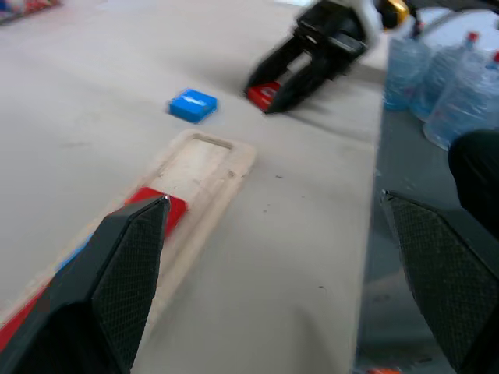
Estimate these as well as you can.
The true width of the blue block at (192,105) is 32mm.
